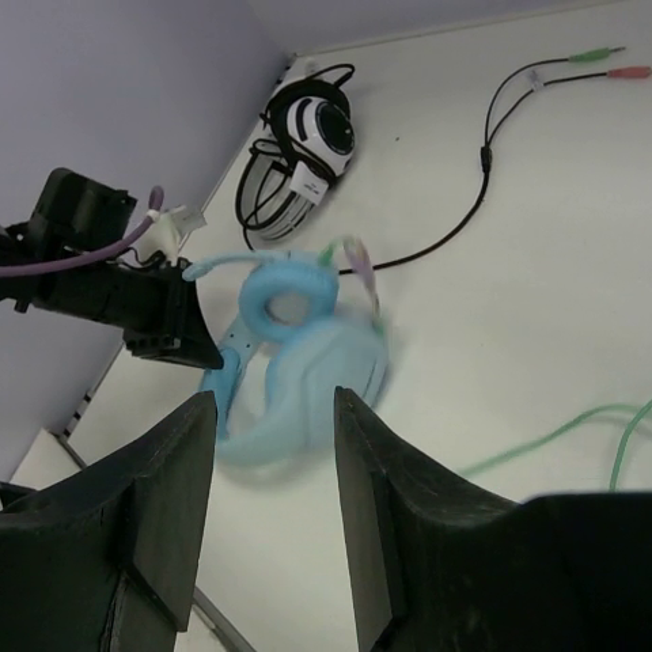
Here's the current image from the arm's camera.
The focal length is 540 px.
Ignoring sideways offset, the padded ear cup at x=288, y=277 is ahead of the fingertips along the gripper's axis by 28.1 cm.
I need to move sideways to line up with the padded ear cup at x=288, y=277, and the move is 0.2 cm right.
